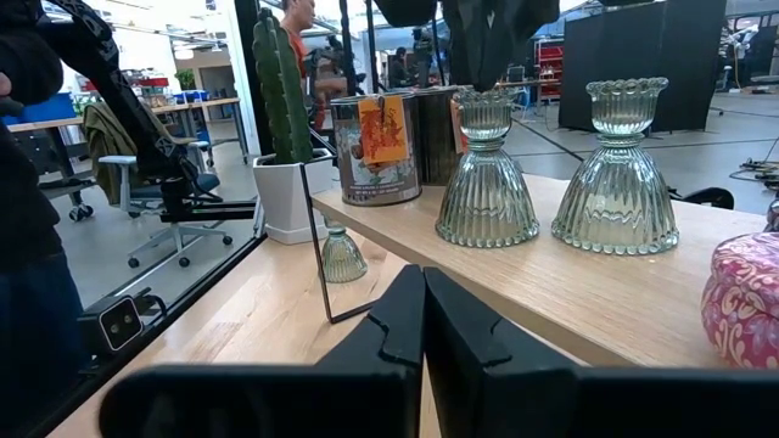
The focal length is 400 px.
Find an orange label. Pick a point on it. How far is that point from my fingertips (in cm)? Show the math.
Where the fingertips would meet: at (427, 286), depth ~ 10.9 cm
Orange label: at (382, 121), depth ~ 31.6 cm
Ahead = object depth - fingertip depth = 31.6 - 10.9 = 20.7 cm
Right of the fingertips ~ -1.5 cm
Down from the fingertips ~ -9.7 cm
Straight-line distance = sqrt(ahead**2 + right**2 + down**2) = sqrt(20.7**2 + (-1.5)**2 + (-9.7)**2) = 22.9 cm
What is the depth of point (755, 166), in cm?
332.0
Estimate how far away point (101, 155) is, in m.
2.281
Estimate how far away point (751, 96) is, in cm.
540.3
